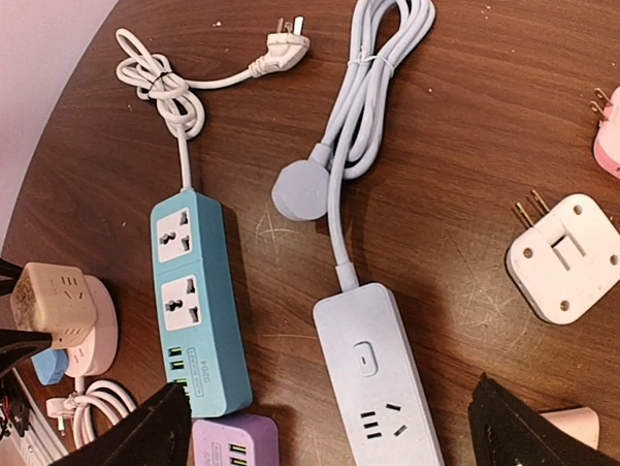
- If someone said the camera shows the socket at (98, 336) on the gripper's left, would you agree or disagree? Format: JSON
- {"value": "agree"}
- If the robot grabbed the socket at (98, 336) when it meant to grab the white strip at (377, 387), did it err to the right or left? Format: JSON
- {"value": "left"}
